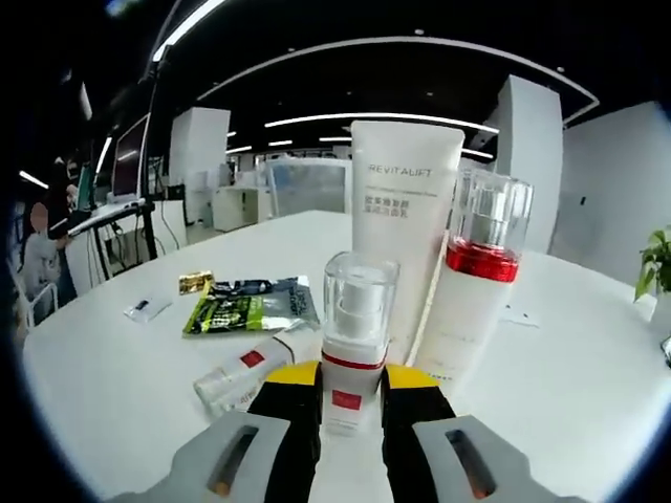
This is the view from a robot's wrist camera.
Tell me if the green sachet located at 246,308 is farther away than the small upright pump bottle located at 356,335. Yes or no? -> Yes
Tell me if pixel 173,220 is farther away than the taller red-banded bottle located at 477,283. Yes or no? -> Yes
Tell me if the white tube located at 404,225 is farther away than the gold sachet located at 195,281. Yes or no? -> No
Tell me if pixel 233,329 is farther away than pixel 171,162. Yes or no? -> No
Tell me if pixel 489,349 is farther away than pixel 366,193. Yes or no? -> Yes
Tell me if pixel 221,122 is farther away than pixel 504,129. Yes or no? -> Yes
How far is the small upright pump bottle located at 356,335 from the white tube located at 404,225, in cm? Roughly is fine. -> Somewhere around 6 cm.
